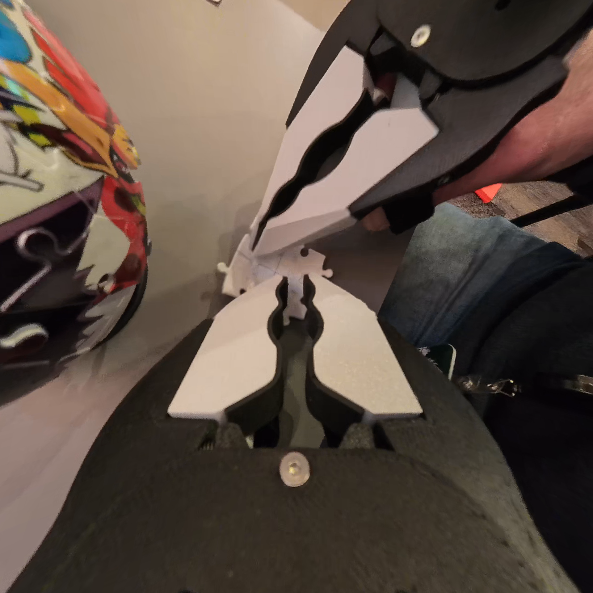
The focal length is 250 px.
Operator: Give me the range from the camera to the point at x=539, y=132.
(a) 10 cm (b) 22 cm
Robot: (a) 10 cm
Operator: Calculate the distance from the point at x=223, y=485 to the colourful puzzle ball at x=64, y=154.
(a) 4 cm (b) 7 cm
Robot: (b) 7 cm
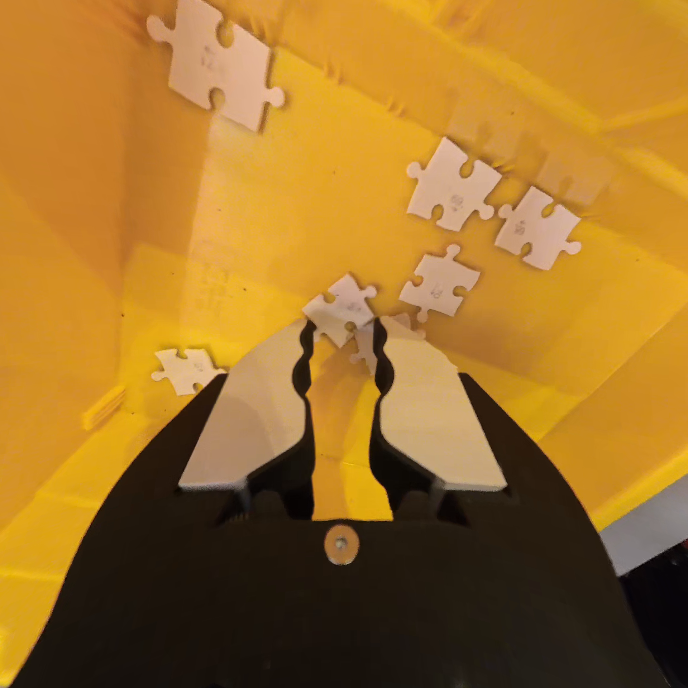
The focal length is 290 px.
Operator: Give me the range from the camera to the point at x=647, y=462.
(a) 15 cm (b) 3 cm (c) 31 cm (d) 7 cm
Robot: (a) 15 cm
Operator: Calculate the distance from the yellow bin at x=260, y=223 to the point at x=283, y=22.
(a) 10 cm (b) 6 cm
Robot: (b) 6 cm
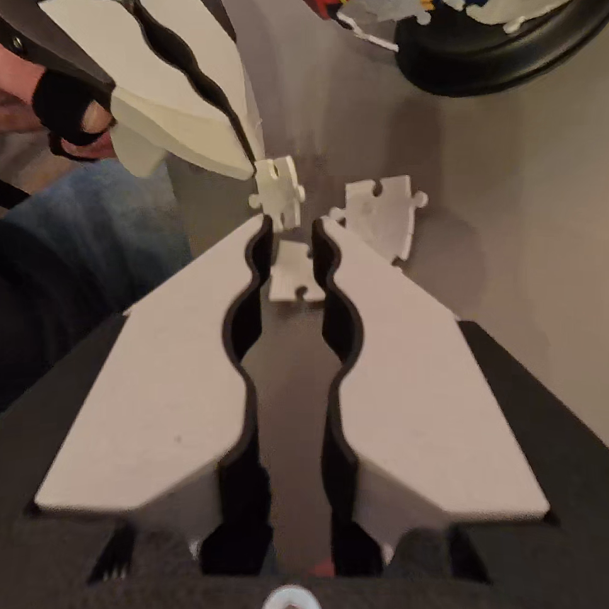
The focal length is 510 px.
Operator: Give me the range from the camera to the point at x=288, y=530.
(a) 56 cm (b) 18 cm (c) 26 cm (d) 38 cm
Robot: (b) 18 cm
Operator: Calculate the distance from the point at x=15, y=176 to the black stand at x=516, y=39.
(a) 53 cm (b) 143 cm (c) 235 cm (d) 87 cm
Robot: (c) 235 cm
